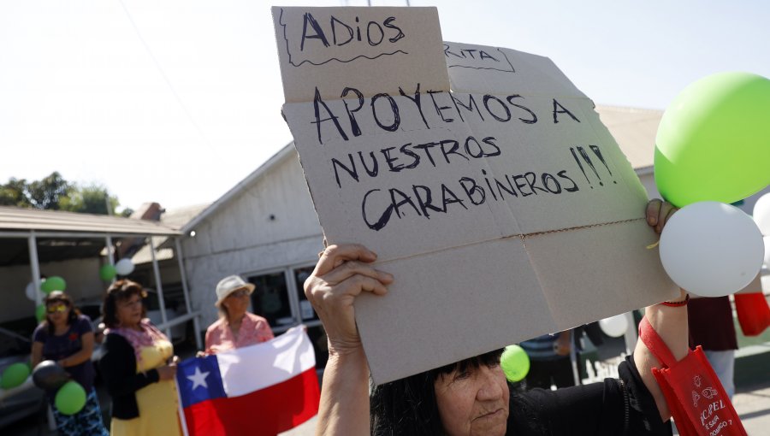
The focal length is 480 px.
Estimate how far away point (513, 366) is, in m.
3.578
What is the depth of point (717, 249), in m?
1.276
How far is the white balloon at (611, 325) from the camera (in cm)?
492.6
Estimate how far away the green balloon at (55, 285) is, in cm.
676.6
